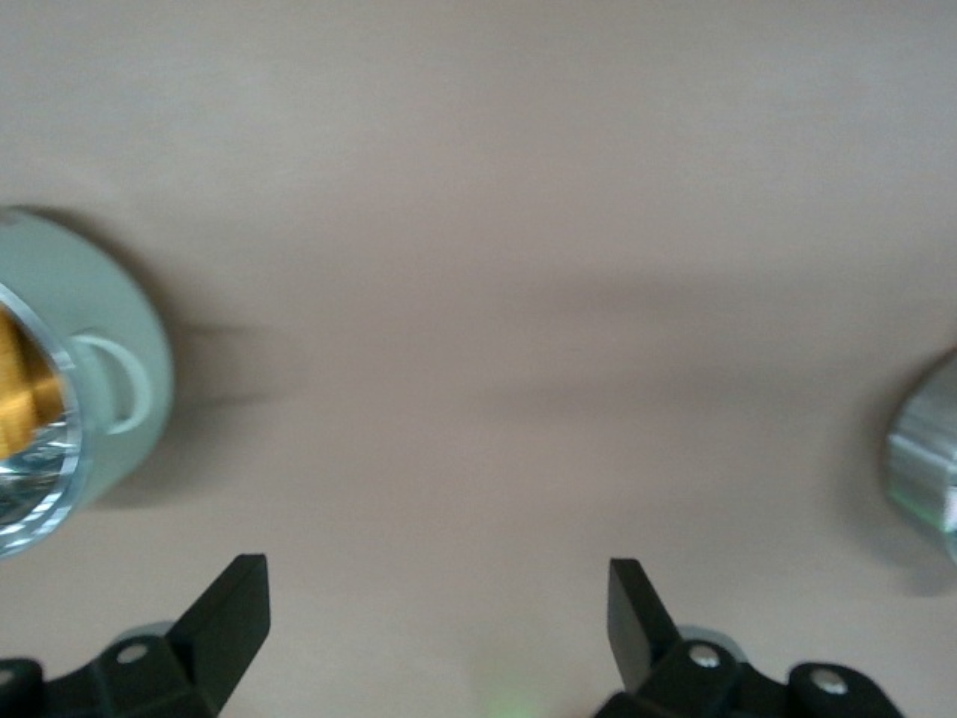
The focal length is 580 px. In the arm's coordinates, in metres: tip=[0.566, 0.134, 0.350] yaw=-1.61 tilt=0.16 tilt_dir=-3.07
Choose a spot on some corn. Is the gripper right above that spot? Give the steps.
Corn: pixel (27, 397)
Spot straight below the gripper: (457, 318)
Error right in the image ~ -0.328 m
Error up in the image ~ -0.040 m
Image right, in the arm's axes = (cos(yaw), sin(yaw)) = (cos(-1.61), sin(-1.61)) = (-0.039, -0.999)
Image up, in the arm's axes = (-sin(yaw), cos(yaw)) = (0.999, -0.039)
Move = error right * image right + error up * image up = -0.328 * (-0.039, -0.999) + (-0.040) * (0.999, -0.039) = (-0.027, 0.329) m
Target = tip + move = (0.566, 0.134) + (-0.027, 0.329) = (0.539, 0.463) m
Distance to move = sqrt((-0.027)**2 + 0.329**2) = 0.330 m
Lined up (within 0.02 m)? 0.330 >= 0.02, so no
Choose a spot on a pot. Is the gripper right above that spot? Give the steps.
Pot: pixel (108, 374)
Spot straight below the gripper: (457, 318)
Error right in the image ~ -0.244 m
Error up in the image ~ -0.014 m
Image right, in the arm's axes = (cos(yaw), sin(yaw)) = (cos(-1.61), sin(-1.61)) = (-0.039, -0.999)
Image up, in the arm's axes = (-sin(yaw), cos(yaw)) = (0.999, -0.039)
Move = error right * image right + error up * image up = -0.244 * (-0.039, -0.999) + (-0.014) * (0.999, -0.039) = (-0.004, 0.244) m
Target = tip + move = (0.566, 0.134) + (-0.004, 0.244) = (0.562, 0.378) m
Distance to move = sqrt((-0.004)**2 + 0.244**2) = 0.244 m
Lined up (within 0.02 m)? 0.244 >= 0.02, so no
